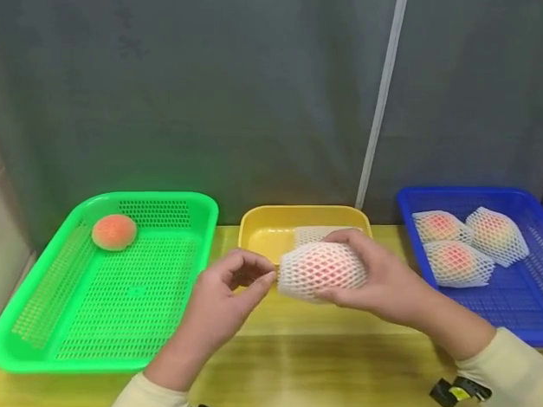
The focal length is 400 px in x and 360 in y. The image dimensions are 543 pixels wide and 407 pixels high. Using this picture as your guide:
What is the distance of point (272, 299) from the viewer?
2.286ft

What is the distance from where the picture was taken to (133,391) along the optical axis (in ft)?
1.435

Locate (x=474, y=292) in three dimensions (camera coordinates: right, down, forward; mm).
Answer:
(355, 172, 696)

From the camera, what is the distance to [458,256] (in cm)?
66.6

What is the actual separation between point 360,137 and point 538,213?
0.368m

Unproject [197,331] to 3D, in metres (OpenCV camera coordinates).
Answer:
(-0.080, 0.153, 0.457)

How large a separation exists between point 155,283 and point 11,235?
11.47 inches

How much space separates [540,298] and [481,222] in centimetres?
16.7

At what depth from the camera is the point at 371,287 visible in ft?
1.454

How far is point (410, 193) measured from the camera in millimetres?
752

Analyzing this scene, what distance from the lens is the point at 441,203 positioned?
74.9 cm

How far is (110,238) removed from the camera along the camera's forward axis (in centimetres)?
76.8

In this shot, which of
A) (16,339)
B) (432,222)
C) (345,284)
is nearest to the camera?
(345,284)

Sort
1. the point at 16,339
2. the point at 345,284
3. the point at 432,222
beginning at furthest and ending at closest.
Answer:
1. the point at 432,222
2. the point at 16,339
3. the point at 345,284

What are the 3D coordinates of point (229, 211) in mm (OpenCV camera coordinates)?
(-84, 16, 826)

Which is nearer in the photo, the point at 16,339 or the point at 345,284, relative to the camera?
the point at 345,284

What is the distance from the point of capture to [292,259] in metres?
0.479

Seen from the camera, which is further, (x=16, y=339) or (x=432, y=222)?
(x=432, y=222)

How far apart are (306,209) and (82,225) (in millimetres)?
410

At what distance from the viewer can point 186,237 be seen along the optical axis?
0.830 metres

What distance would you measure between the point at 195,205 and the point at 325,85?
0.359m

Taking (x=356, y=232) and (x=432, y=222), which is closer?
(x=356, y=232)

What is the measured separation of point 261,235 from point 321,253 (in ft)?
1.095
